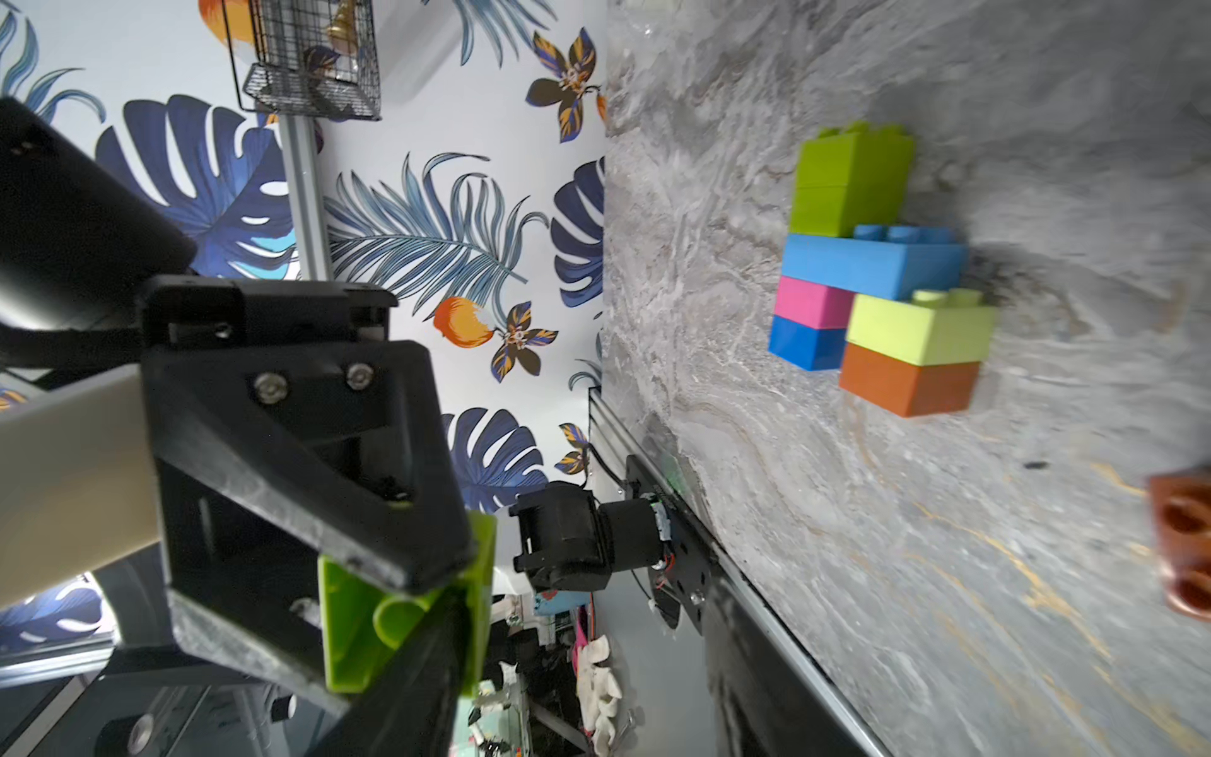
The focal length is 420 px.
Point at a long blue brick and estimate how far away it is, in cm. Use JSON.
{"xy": [872, 266], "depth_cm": 16.7}
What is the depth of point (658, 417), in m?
0.467
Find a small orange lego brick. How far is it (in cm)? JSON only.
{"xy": [910, 390], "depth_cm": 15.5}
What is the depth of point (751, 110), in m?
0.281
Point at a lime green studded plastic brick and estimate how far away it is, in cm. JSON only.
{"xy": [935, 329], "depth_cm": 14.8}
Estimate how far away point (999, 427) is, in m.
0.155
